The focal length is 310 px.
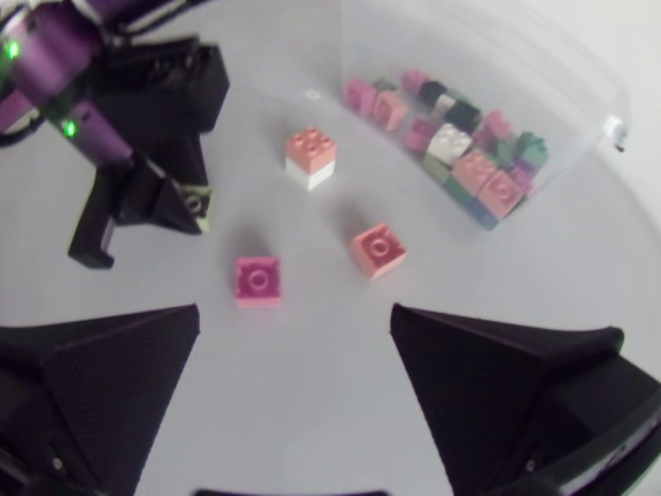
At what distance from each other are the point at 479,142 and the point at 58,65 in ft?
0.932

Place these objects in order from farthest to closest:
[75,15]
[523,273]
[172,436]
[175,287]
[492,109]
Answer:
[523,273] > [175,287] > [492,109] > [172,436] > [75,15]

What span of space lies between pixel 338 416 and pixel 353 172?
214 mm

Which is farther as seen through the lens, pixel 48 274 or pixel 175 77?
pixel 48 274

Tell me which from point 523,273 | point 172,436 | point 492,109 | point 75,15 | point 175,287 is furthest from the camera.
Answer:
point 523,273

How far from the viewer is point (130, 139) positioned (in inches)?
5.37

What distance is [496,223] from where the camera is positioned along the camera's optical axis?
262mm

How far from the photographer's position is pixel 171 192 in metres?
0.180

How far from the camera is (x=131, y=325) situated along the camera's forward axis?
0.199 ft

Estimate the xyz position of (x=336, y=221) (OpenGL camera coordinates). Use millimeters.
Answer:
(5, 23, -267)

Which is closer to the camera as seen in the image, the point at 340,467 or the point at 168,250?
the point at 340,467

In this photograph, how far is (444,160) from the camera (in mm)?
274

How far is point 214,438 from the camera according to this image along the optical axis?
175 mm

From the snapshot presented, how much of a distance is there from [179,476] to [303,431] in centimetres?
9.6

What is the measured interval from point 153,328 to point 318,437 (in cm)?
16.4

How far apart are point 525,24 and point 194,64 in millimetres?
338

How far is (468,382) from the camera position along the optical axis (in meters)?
0.063

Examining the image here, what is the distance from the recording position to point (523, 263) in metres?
0.272

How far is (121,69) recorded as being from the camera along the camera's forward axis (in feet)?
0.353

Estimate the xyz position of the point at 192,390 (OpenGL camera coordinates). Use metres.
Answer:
(-0.094, -0.102, -0.189)

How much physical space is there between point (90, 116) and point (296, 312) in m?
0.186

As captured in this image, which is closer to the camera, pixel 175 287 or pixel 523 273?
pixel 175 287

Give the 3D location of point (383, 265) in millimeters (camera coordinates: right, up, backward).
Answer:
(39, -13, -228)
